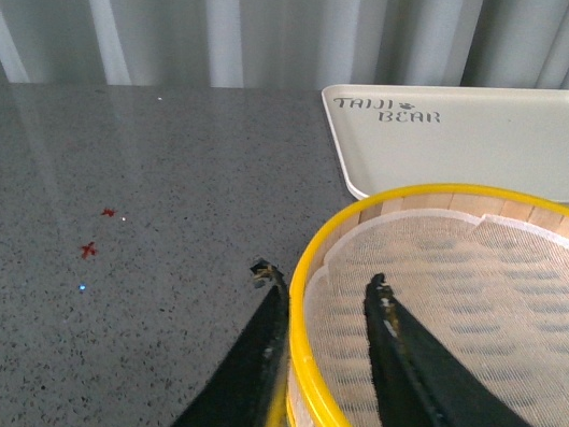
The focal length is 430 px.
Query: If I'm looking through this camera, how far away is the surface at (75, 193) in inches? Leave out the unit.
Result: 15.2
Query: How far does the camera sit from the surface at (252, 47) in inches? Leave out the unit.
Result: 22.7
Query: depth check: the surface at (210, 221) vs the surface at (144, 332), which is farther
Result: surface at (210, 221)
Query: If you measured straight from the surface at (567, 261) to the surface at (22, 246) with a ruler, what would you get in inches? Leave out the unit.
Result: 15.2
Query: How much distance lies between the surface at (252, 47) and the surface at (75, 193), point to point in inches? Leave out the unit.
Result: 12.4
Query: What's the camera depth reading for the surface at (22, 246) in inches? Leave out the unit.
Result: 12.8
